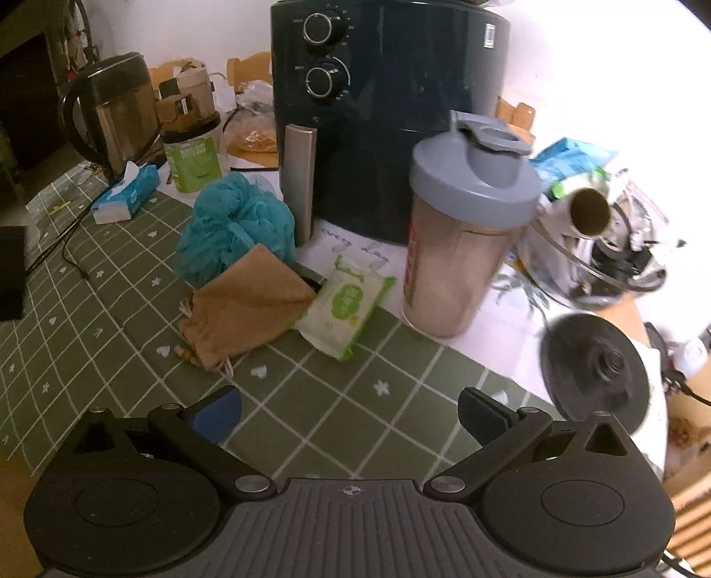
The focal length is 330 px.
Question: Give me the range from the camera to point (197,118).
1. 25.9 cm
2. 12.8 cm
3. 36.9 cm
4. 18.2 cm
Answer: 3

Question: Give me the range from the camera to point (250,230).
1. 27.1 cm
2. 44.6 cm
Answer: 1

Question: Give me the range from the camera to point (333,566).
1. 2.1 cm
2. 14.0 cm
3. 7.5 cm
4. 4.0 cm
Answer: 4

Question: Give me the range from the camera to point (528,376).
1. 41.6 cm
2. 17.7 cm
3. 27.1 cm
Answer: 3

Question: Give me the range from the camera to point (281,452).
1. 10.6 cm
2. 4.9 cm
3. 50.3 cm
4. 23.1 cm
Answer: 4

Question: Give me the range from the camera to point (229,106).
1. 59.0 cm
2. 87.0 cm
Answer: 1

